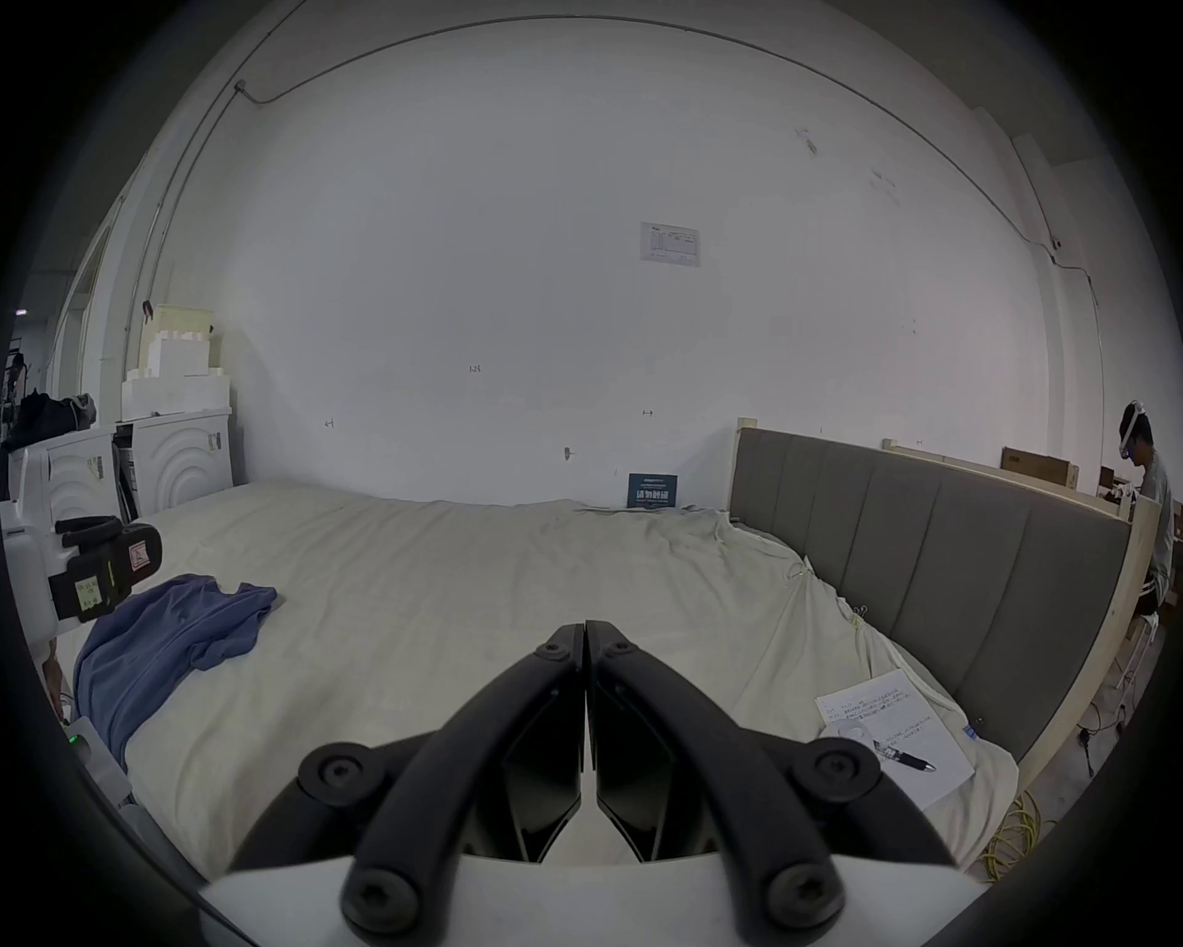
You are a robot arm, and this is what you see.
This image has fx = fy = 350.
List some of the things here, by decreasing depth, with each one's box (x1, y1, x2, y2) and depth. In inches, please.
1. dark blue box: [627, 474, 678, 509]; 48.9 in
2. white paper sheet: [641, 223, 700, 267]; 42.3 in

